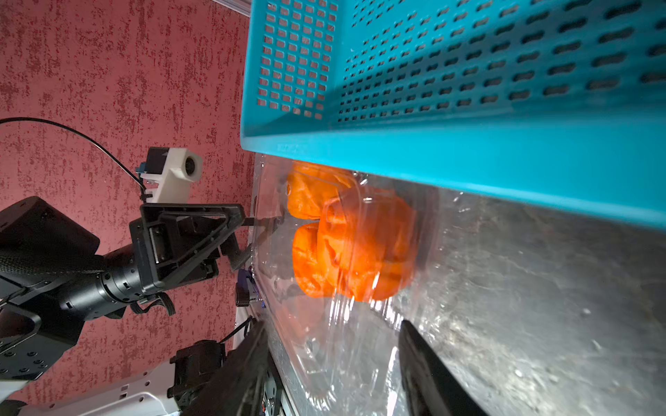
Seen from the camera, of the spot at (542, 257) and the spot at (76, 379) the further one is the spot at (76, 379).
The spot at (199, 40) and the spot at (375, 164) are 735 mm apart.
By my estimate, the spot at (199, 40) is 600 mm from the camera.
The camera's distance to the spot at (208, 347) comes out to 432 mm.
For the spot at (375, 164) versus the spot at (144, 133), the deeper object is the spot at (144, 133).
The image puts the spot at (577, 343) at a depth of 108 mm.
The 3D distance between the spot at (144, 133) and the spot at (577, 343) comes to 756 mm.
